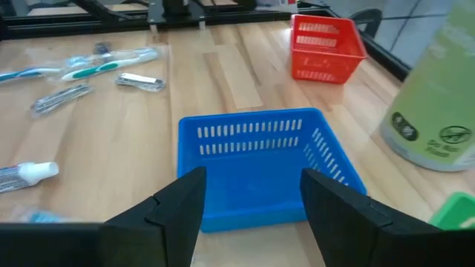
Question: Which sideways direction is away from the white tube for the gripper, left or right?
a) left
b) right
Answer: b

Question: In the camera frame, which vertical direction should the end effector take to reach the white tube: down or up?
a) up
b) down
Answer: b

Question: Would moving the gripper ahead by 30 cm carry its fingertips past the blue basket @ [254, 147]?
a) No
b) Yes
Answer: b

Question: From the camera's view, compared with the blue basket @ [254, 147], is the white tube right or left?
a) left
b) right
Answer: a

